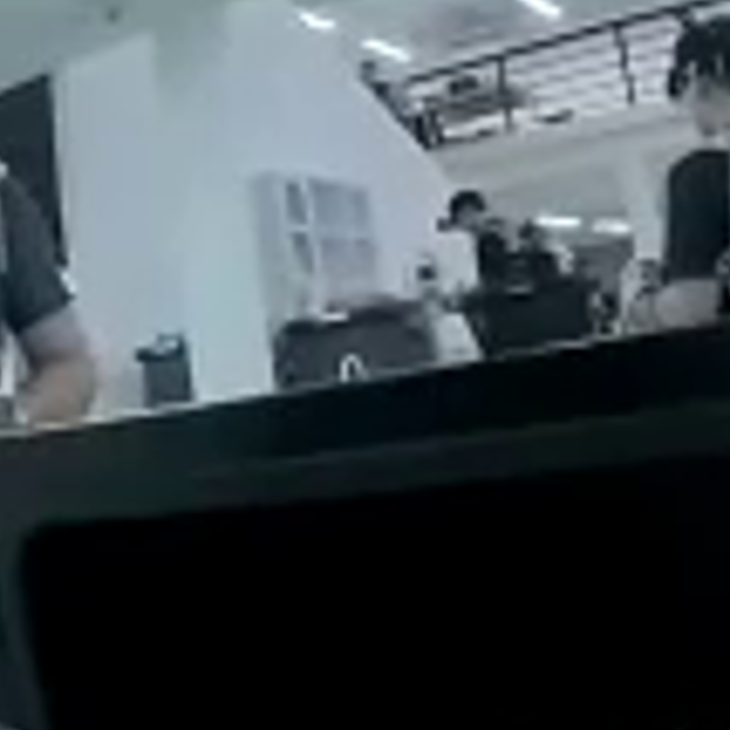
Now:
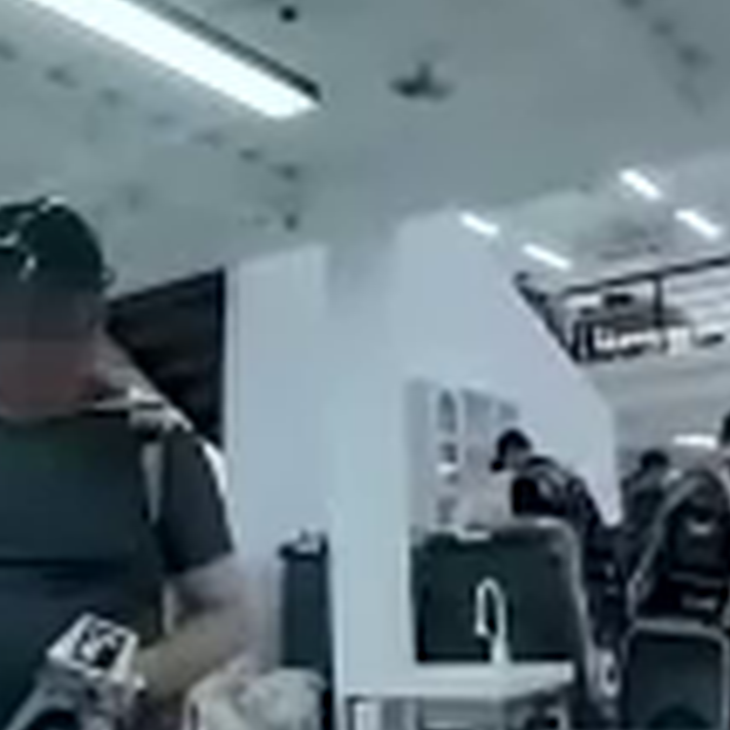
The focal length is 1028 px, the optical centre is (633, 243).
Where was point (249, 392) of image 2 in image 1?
[86, 200]
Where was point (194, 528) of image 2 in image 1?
[37, 284]
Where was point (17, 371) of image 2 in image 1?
out of view
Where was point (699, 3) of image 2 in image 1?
out of view
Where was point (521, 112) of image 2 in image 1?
out of view
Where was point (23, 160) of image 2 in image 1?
out of view
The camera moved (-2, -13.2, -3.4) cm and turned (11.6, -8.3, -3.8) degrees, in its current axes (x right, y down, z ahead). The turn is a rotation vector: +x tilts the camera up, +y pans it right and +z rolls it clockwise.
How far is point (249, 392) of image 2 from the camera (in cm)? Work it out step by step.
In image 1: (86, 200)
Lens distortion: too large to triangulate
Estimated depth ≈ 423.0 cm
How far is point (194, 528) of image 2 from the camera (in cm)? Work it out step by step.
In image 1: (37, 284)
Lens distortion: too large to triangulate
Estimated depth ≈ 132.3 cm
